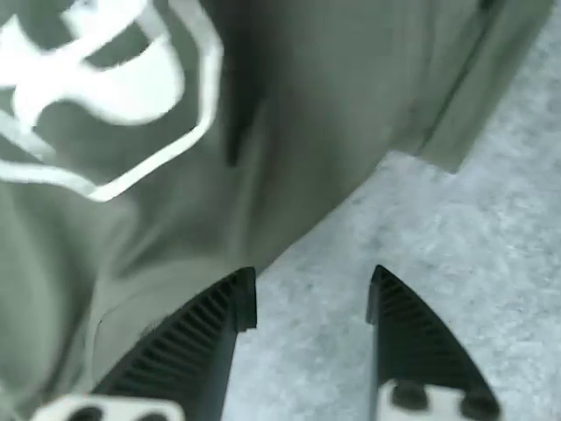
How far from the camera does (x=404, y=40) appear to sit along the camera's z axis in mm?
160

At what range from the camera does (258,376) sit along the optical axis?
20.7 centimetres

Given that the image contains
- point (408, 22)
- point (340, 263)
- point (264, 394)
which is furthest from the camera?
point (264, 394)

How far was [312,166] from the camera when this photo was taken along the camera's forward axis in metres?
0.169

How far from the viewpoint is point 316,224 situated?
0.184 meters

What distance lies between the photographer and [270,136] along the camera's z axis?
164mm

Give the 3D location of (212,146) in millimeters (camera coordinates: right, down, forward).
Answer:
(-28, -27, 165)

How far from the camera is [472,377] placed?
0.263 ft

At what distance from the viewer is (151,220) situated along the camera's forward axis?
173 mm

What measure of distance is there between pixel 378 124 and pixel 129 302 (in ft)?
0.457

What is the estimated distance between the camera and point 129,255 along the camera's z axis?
0.177 meters

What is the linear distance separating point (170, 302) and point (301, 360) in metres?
0.073

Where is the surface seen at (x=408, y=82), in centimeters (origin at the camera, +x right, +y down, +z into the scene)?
(5.4, -5.3, 16.5)

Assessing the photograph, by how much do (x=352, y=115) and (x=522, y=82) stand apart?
0.070m

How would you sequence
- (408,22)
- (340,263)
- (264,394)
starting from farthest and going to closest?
(264,394), (340,263), (408,22)

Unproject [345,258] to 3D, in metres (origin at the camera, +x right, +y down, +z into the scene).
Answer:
(0.032, 0.022, 0.187)

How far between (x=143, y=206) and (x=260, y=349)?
9.3cm

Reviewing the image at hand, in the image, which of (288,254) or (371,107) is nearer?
(371,107)

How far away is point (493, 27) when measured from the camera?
6.26 inches

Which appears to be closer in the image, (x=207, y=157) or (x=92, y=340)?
(x=207, y=157)

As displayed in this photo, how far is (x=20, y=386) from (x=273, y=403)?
128mm

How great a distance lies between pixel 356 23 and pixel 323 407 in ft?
0.605
